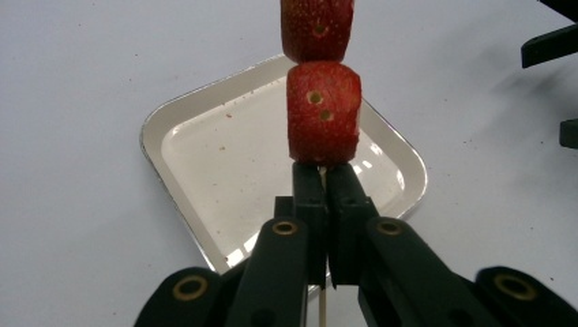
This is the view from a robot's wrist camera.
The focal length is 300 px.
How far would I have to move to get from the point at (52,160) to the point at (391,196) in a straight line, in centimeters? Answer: around 22.4 centimeters
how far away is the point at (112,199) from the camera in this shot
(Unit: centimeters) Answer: around 18.0 centimeters
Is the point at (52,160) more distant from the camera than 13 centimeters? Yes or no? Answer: yes
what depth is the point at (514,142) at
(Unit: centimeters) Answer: around 24.3 centimeters
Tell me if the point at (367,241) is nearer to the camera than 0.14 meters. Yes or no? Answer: yes
